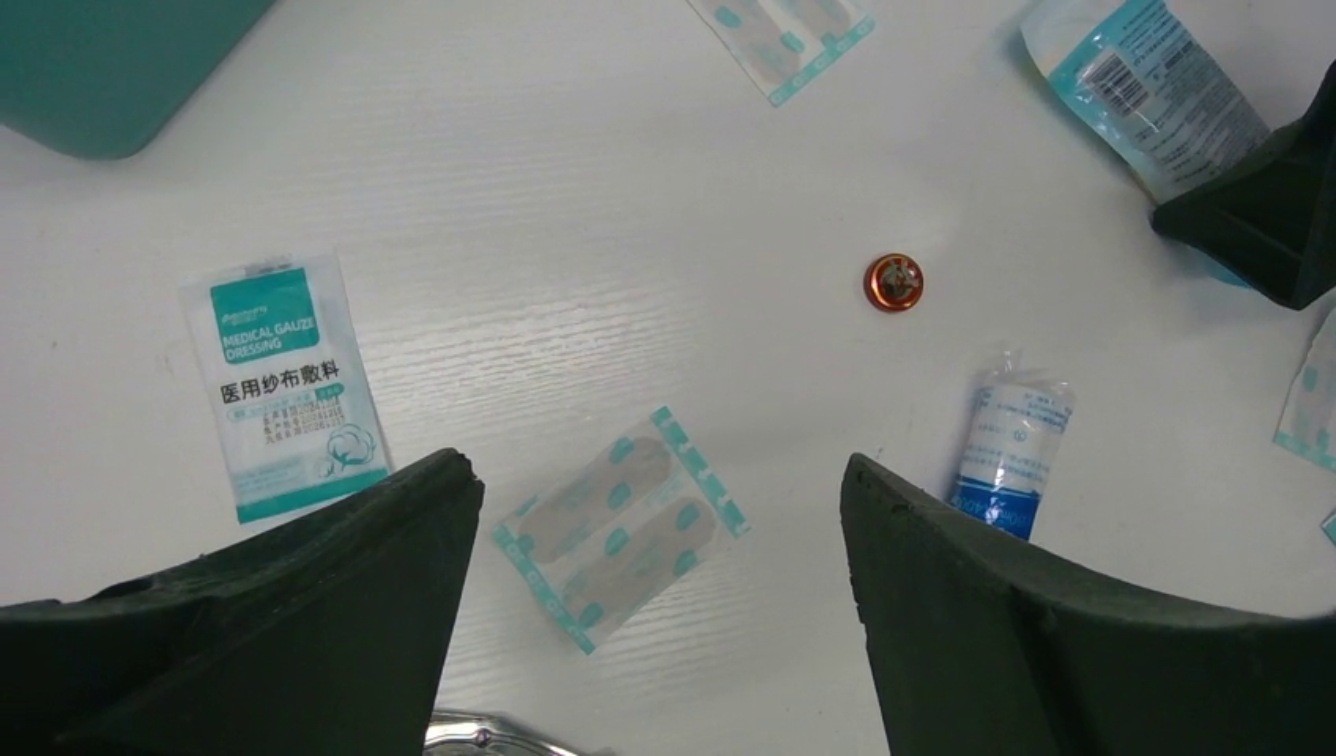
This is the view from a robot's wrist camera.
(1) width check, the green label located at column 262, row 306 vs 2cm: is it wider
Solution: Yes
